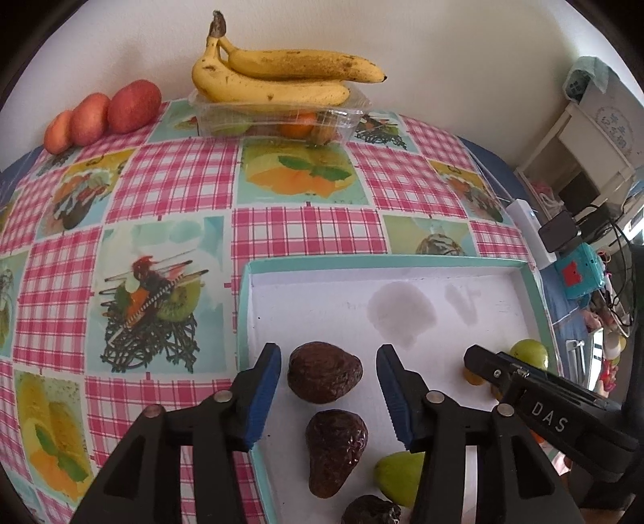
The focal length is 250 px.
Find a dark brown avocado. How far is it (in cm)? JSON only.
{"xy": [324, 371], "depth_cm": 11.6}
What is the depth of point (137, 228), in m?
0.149
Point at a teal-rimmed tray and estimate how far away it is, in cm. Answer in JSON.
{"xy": [362, 262], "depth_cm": 15.9}
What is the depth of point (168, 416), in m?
0.066
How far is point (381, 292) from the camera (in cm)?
17.7
